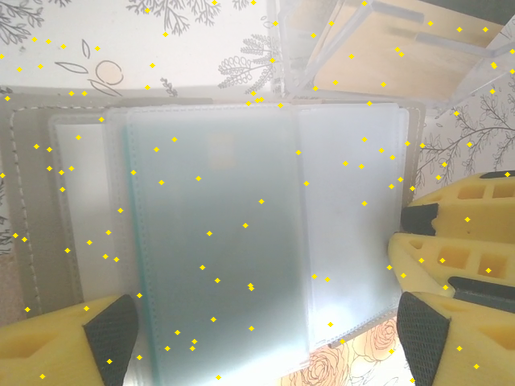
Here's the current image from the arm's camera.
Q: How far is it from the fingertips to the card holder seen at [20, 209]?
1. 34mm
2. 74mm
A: 2.
